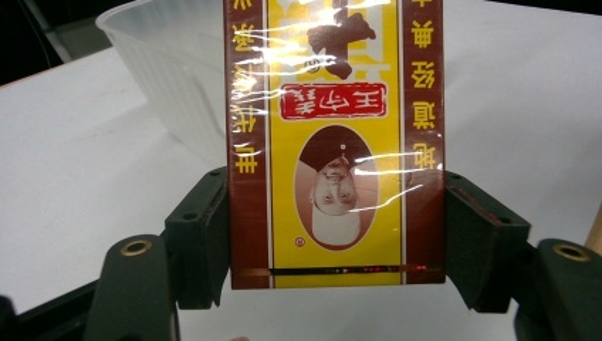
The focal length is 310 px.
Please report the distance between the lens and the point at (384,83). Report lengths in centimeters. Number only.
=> 7.6
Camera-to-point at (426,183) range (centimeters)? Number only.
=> 8.0
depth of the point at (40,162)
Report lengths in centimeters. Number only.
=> 24.6
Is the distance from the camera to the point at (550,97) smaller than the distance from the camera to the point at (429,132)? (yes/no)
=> no
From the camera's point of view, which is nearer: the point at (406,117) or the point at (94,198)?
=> point at (406,117)
